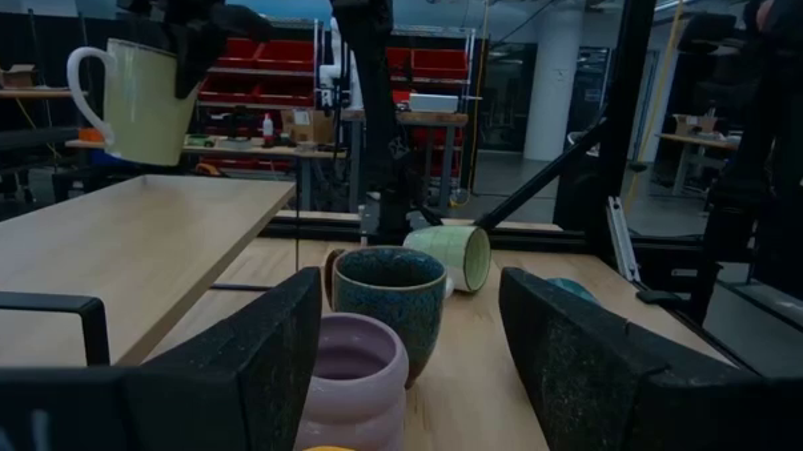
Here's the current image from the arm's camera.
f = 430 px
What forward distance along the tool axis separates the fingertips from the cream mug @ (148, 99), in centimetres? 36.6 centimeters
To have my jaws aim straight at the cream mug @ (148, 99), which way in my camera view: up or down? up
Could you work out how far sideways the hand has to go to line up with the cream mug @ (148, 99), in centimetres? 25.4 centimeters left
